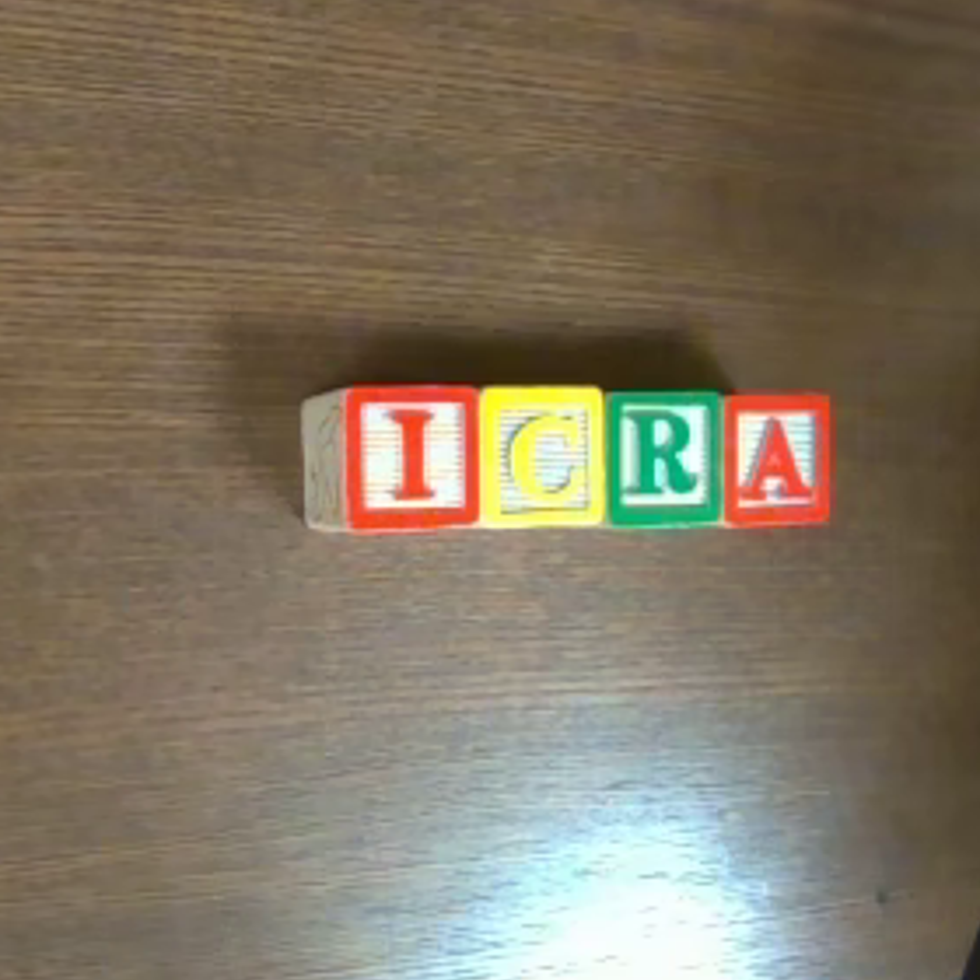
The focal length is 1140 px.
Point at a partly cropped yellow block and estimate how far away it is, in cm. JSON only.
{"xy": [540, 421], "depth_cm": 24.6}
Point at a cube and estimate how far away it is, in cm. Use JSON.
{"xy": [782, 425], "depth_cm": 26.6}
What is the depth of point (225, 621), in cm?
25.9
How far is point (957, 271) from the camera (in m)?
0.314
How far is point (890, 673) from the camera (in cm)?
31.7
